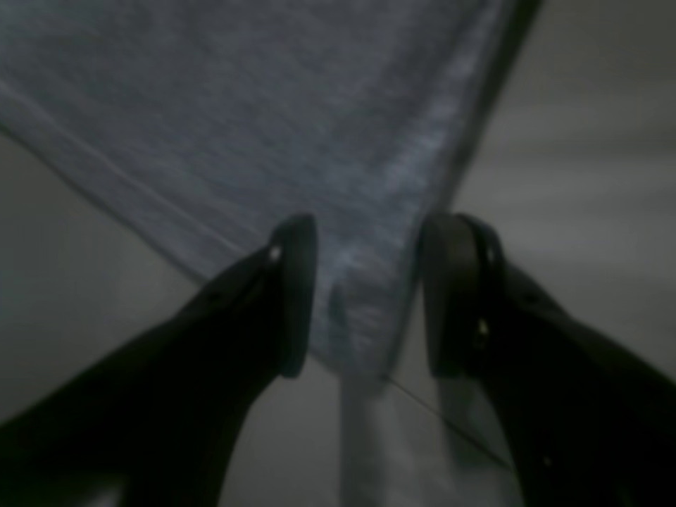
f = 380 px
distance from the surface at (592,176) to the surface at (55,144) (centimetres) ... 23.8
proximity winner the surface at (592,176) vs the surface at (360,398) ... surface at (592,176)
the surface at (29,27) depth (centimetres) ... 20.4
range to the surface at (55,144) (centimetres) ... 20.7
